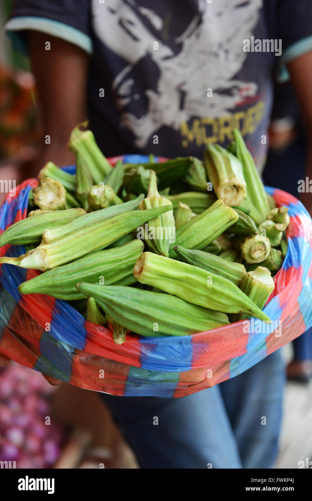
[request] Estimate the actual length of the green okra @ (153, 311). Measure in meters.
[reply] 0.120 meters
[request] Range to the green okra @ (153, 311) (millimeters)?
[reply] 491 millimeters
